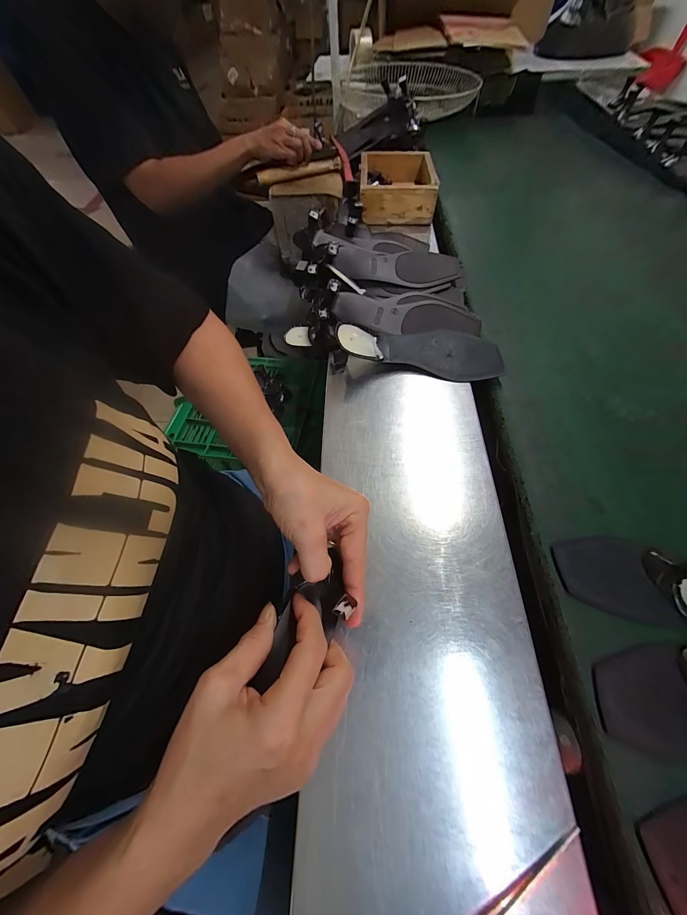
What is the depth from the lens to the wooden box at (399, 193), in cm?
64.6
